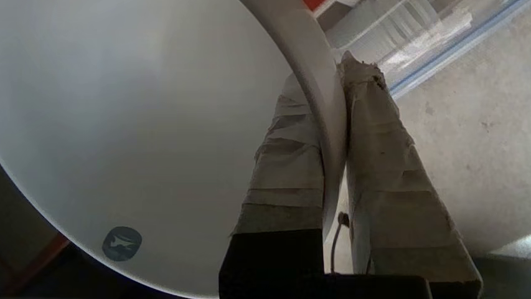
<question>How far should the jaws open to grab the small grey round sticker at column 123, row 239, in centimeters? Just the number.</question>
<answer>1.1</answer>
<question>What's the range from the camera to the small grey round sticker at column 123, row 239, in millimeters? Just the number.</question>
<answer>132</answer>
